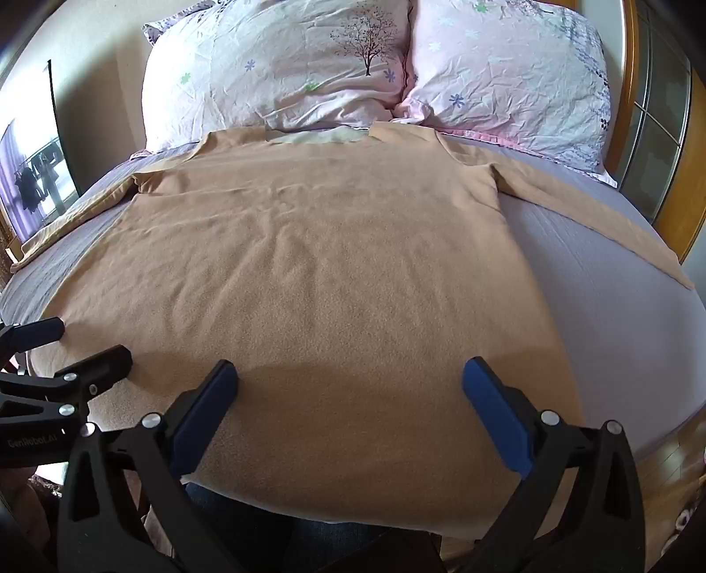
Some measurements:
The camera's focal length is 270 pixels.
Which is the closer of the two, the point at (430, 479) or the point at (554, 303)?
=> Between the point at (554, 303) and the point at (430, 479), the nearer to the camera turns out to be the point at (430, 479).
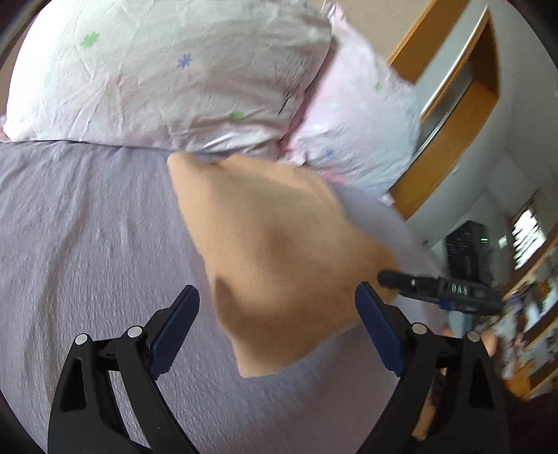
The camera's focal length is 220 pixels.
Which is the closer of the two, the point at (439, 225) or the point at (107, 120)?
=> Between the point at (107, 120) and the point at (439, 225), the nearer to the camera turns out to be the point at (107, 120).
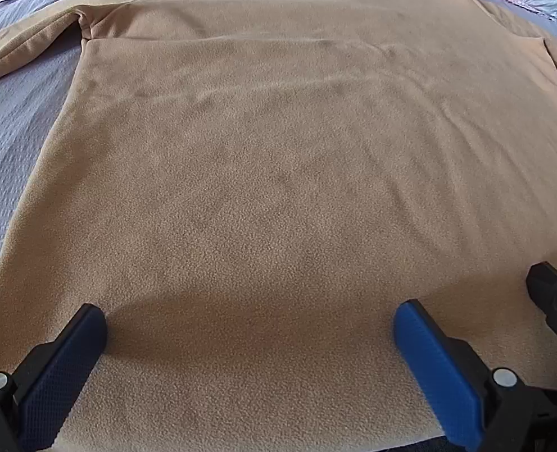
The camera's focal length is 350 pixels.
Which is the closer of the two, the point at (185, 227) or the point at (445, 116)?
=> Between the point at (445, 116) and the point at (185, 227), the nearer to the camera turns out to be the point at (185, 227).
